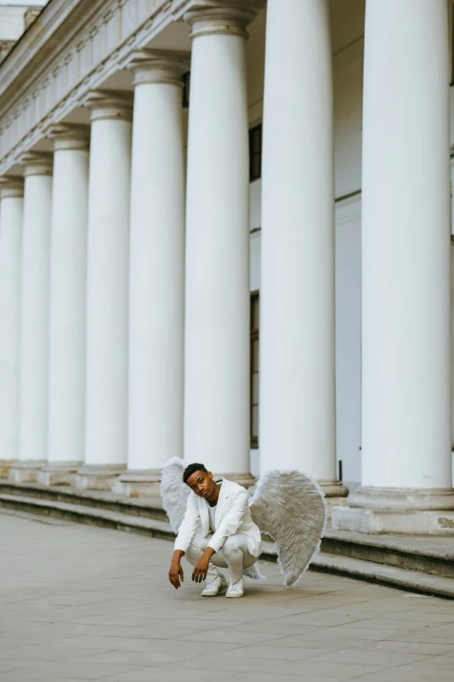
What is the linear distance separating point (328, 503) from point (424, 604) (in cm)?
543

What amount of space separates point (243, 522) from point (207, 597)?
822mm

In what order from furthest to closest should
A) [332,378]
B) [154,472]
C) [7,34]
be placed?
[7,34] → [154,472] → [332,378]

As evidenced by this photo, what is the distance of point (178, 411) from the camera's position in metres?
22.7

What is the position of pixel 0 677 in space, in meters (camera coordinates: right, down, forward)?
(-1.44, 2.14, 7.93)

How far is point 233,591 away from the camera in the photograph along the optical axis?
37.9ft

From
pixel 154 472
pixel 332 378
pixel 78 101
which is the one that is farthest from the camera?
pixel 78 101

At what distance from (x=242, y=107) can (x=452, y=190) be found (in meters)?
4.08

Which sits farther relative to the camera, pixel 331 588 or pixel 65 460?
pixel 65 460

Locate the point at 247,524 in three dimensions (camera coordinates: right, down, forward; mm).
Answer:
(193, 1693, 11554)

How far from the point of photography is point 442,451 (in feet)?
45.9

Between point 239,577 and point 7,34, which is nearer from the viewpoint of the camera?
point 239,577

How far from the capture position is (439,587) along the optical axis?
1121 centimetres

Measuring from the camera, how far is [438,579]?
1173 centimetres

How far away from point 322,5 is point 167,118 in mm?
6158

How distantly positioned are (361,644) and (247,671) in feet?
4.01

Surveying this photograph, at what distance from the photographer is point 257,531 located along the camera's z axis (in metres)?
11.5

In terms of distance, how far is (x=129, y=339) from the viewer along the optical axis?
23.0m

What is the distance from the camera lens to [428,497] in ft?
45.4

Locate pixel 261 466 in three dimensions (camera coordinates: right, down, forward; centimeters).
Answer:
(46, 167, 1670)

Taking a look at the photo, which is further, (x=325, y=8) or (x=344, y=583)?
(x=325, y=8)

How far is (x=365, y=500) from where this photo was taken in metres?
14.1

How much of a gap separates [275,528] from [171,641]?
2691mm
